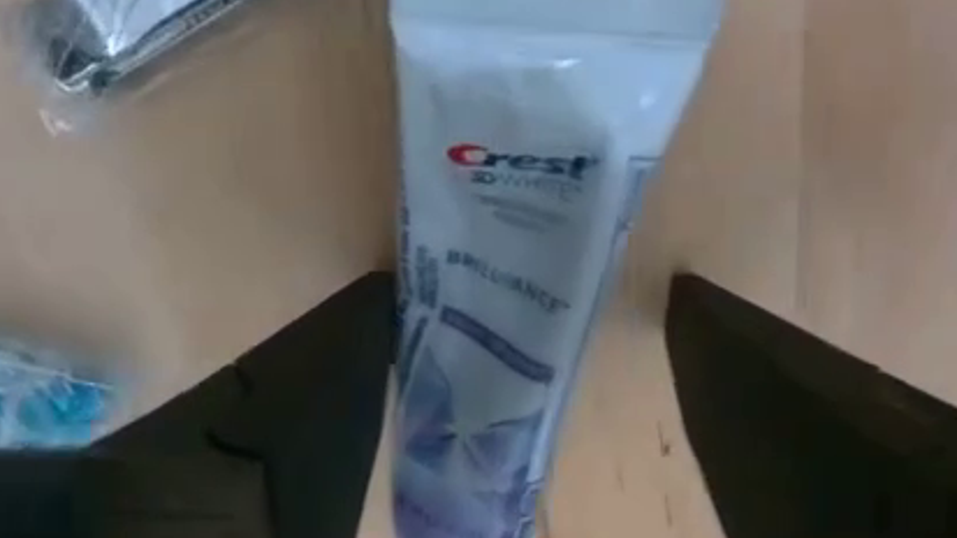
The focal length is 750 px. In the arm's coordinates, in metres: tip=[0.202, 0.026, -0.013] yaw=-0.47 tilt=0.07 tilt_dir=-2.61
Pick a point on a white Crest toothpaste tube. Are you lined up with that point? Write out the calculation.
White Crest toothpaste tube: at (536, 263)
Going straight down, the gripper lands at: (545, 301)
Error right in the image ≈ -0.003 m
Error up in the image ≈ 0.020 m
Image right, in the arm's axes = (cos(yaw), sin(yaw)) = (cos(-0.47), sin(-0.47)) = (0.892, -0.453)
Image up, in the arm's axes = (-sin(yaw), cos(yaw)) = (0.453, 0.892)
Move = error right * image right + error up * image up = -0.003 * (0.892, -0.453) + 0.020 * (0.453, 0.892) = (0.006, 0.019) m
Target = tip + move = (0.202, 0.026) + (0.006, 0.019) = (0.208, 0.045) m
Length of the move = sqrt(0.006^2 + 0.019^2) = 0.01992 m
Lined up (within 0.02 m)? 0.01992 < 0.02, so yes
